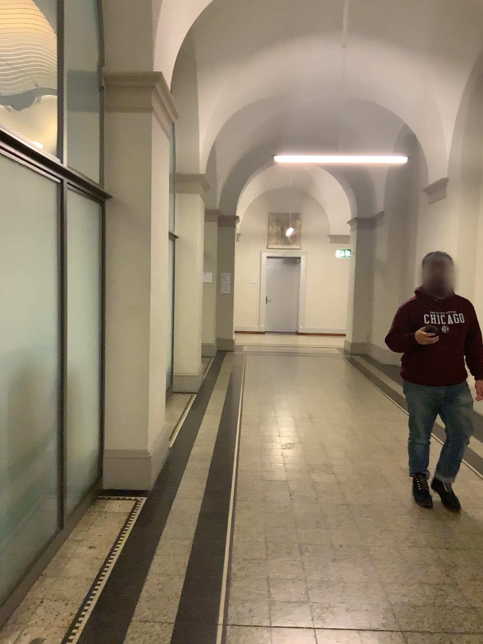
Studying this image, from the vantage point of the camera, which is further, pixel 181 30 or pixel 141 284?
pixel 181 30

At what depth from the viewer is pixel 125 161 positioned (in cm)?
389

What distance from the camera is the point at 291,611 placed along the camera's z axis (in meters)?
2.55

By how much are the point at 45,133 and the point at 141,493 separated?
8.26ft

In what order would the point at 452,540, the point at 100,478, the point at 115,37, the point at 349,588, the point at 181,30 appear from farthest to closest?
the point at 181,30, the point at 100,478, the point at 115,37, the point at 452,540, the point at 349,588

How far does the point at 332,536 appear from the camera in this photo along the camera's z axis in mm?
3314

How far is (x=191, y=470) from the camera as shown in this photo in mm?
4375

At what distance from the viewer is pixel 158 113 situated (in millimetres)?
4105

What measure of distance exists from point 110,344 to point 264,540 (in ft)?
5.80

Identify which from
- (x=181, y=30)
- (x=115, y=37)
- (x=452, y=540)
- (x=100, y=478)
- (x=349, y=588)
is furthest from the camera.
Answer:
(x=181, y=30)

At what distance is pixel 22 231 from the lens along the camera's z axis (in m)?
2.55

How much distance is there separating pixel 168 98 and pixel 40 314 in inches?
96.6

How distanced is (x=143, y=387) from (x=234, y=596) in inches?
69.3

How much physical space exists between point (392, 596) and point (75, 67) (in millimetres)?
3504

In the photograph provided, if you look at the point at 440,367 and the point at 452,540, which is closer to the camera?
the point at 452,540

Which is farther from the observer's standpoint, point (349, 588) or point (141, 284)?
point (141, 284)

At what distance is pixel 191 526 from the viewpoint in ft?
11.1

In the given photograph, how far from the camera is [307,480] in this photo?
4.21 meters

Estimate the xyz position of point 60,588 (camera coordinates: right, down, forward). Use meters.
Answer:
(-0.90, 1.37, 2.67)

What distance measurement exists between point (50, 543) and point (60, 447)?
551 millimetres

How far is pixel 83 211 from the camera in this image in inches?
142

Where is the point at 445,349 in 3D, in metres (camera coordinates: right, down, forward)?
(1.43, 0.24, 3.74)

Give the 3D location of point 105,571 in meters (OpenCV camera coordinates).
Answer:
(-0.72, 1.36, 2.84)
